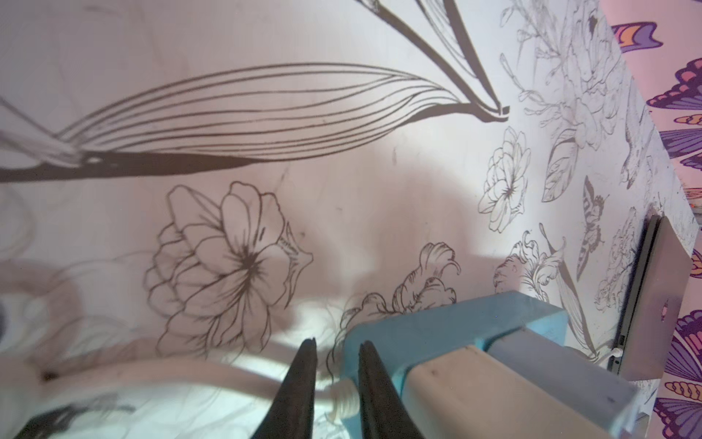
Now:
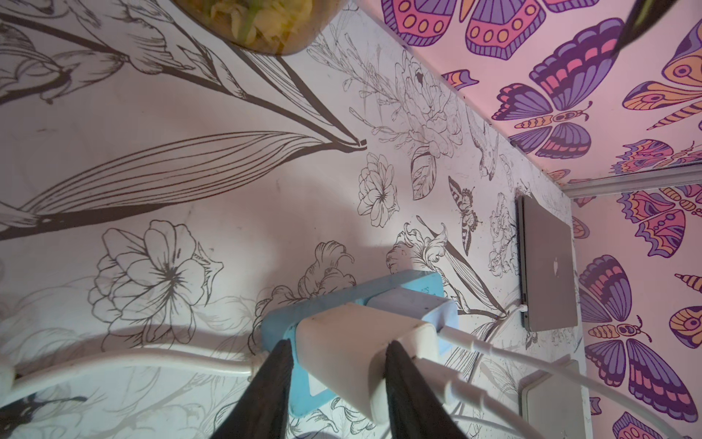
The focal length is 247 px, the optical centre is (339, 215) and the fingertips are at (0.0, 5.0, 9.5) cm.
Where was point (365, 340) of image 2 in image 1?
out of view
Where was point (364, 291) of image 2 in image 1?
[480, 324]
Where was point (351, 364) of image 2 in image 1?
out of view
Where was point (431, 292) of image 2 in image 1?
[553, 336]
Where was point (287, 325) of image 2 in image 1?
[394, 366]
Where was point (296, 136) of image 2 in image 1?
[429, 86]
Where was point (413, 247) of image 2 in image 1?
[526, 263]
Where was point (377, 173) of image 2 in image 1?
[511, 159]
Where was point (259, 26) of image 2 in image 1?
out of view
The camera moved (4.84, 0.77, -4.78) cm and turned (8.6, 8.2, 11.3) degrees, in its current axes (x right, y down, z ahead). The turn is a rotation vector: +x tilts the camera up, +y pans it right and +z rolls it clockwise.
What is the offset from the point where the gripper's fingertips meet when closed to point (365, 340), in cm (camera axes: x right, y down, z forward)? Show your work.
Match in image 1: out of view, so can't triangulate
Estimated depth ≈ 10.4 cm
Right of the camera ≈ 1.1 cm
Down from the camera ≈ 5.0 cm
From the fingertips = (right, down, depth) - fingertips = (1.1, 5.0, 10.4) - (0.0, 5.0, 9.5) = (1.1, 0.0, 0.9) cm
Would the fingertips close on that exact spot? maybe
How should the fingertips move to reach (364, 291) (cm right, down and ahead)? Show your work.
Match in image 1: (480, 324)
Lens distortion: small
Without the rotation = (480, 324) rotated by (-8.6, -8.2, -11.3) degrees = (466, 334)
Disparity in x = 466 - 364 = 102 px
Pixels from centre = 466 - 339 = 127 px
Depth = (focal length · move right - pixels from centre · move ahead) / disparity = (247 · 4.84 - 127 · (-4.78)) / 102 = (1195.48 - (-607.06)) / 102 = 1802.54 / 102 = 17.7 cm
Right of the camera ≈ 1.8 cm
Down from the camera ≈ 5.2 cm
From the fingertips = (right, down, depth) - fingertips = (1.8, 5.2, 17.7) - (0.0, 5.0, 9.5) = (1.8, 0.2, 8.2) cm
Would the fingertips close on that exact spot? no
